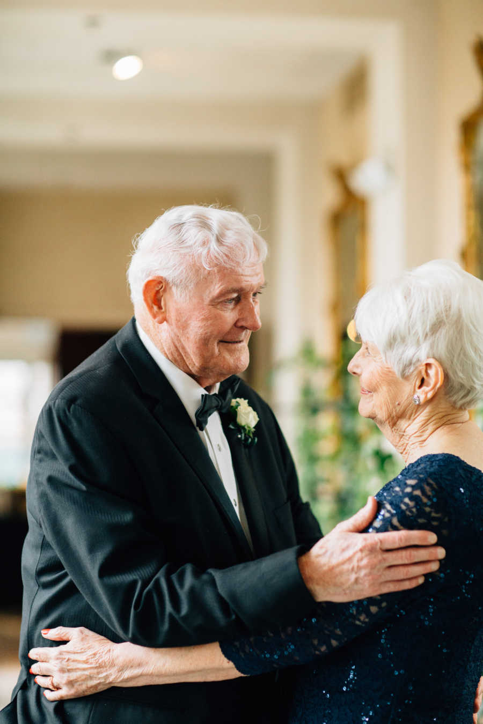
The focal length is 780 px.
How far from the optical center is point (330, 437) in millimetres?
5660

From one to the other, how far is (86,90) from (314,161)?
6.78 feet

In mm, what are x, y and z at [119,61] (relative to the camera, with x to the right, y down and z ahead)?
(-730, -1796, 4660)

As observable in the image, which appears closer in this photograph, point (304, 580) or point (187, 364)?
point (304, 580)

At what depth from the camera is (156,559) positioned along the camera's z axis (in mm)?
1447

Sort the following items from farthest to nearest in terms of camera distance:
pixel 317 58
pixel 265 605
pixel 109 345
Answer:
pixel 317 58 → pixel 109 345 → pixel 265 605

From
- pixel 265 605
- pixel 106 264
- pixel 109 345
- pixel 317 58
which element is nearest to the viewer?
pixel 265 605

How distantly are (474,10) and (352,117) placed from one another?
6.60 ft

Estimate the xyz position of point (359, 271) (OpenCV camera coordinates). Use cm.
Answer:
(83, -63, 546)

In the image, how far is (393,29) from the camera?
4.37 metres

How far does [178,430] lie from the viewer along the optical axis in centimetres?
162

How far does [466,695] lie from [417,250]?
3.15 metres

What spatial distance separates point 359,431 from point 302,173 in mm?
3089

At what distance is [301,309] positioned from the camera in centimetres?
699

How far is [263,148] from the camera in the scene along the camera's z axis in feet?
24.3

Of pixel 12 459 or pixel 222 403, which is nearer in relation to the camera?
pixel 222 403

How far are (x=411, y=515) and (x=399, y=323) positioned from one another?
1.22 feet

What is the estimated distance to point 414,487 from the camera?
1.37 meters

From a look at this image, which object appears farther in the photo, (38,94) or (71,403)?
(38,94)

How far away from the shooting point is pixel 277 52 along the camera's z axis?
551 centimetres

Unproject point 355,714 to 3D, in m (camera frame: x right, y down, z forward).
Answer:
(0.21, 0.67, 1.47)

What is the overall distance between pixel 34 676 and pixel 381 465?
232cm

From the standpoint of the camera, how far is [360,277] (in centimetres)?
543
